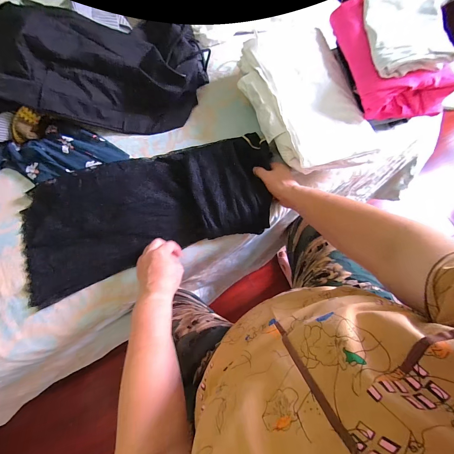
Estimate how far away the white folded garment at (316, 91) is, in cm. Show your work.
Opposite edges: (266, 31), (337, 168)
True size ≈ 33.8 cm
Size in pixels = √((337 − 266)² + (168 − 31)²) = 154 px
Focal length ≈ 250 px
Distance = focal length × true size ÷ size in pixels = 250 × 33.8 ÷ 154 = 54.9 cm
